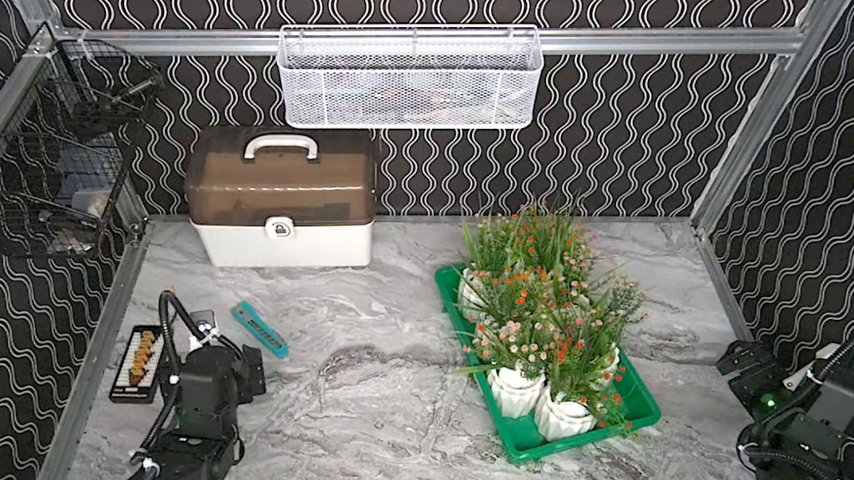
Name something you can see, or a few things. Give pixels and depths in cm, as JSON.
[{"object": "green grass plant white pot", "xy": [494, 252], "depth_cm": 100.5}, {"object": "green plastic tray", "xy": [631, 403], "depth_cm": 95.0}, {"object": "grass plant far right pot", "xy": [578, 392], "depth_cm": 88.5}]
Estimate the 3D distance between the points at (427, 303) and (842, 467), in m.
0.648
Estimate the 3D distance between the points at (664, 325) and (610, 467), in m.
0.304
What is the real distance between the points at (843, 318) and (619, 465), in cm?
38.8
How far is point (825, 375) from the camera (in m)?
0.633
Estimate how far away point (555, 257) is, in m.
0.960
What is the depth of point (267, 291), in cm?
111.2
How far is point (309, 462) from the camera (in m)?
0.906
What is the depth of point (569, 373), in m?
0.866
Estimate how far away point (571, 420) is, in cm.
86.4
